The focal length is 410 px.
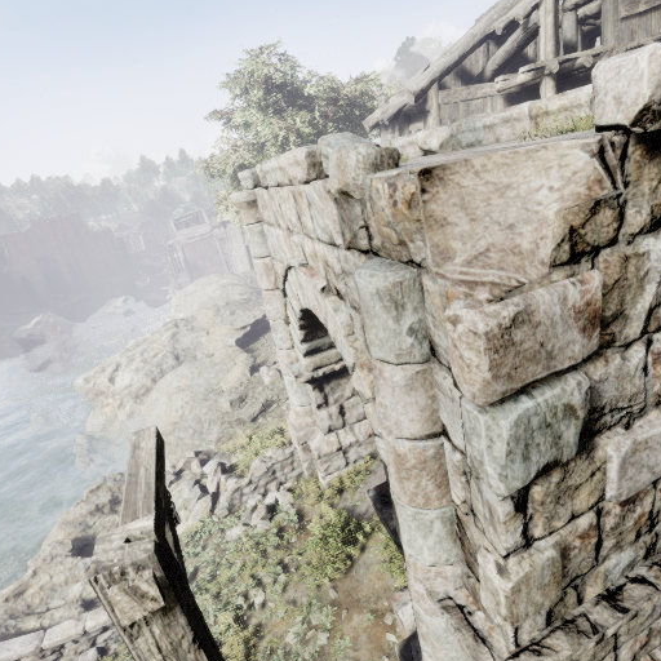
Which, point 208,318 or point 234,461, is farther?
point 208,318

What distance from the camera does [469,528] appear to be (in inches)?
119

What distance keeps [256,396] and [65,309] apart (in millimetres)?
60030

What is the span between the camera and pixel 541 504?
103 inches

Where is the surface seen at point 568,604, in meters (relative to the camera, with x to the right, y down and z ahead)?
(1.84, 2.11, 3.08)

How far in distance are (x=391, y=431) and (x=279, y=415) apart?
32.2 ft

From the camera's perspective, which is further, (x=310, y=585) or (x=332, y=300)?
(x=310, y=585)

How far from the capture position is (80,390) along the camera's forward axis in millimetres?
19291

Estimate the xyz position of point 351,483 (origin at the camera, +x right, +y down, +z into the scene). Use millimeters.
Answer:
(463, 3121, 8477)

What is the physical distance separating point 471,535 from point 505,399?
1386 mm

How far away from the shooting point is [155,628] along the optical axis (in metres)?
2.18

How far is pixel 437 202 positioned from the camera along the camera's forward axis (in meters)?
2.25

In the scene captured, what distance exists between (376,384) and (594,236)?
1.71 m

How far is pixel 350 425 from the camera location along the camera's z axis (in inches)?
345

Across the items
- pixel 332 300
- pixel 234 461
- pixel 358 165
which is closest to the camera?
pixel 358 165

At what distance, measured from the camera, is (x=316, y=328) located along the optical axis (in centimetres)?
744

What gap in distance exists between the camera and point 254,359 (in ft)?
55.1

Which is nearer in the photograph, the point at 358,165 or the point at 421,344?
the point at 421,344

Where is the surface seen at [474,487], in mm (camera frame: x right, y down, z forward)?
(978, 1057, 2738)

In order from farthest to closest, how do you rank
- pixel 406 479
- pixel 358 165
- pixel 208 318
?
pixel 208 318 → pixel 406 479 → pixel 358 165

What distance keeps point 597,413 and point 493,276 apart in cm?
128

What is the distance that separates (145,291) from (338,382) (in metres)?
68.2

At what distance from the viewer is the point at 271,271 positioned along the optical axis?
794 cm
